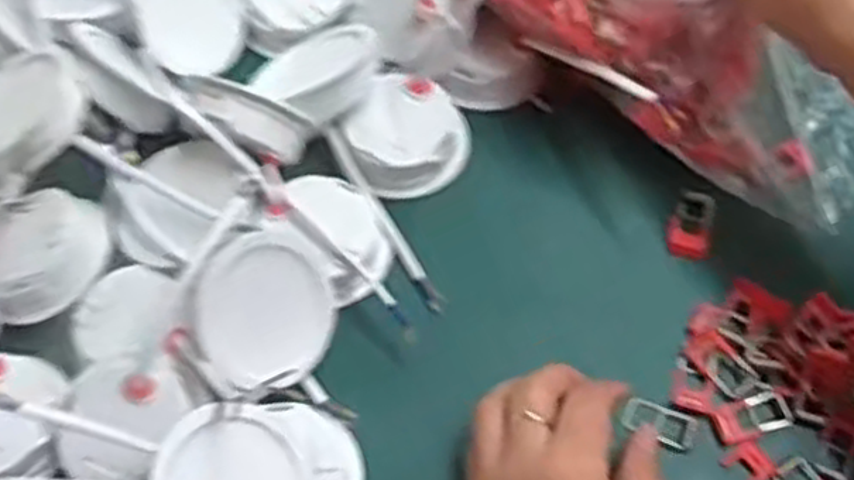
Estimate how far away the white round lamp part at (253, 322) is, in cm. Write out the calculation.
Edge pixels: (257, 231), (257, 389)
Actual span ≈ 7.2 cm
Span in pixels = 389 - 231 = 158 px
Focal length ≈ 960 px
Depth = focal length · actual span / span in pixels = 960 · 7.2 / 158 = 43.7 cm
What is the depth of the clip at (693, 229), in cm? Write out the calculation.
Edge pixels: (690, 190), (690, 260)
Actual span ≈ 3.7 cm
Span in pixels = 260 - 190 = 70 px
Depth = focal length · actual span / span in pixels = 960 · 3.7 / 70 = 50.7 cm
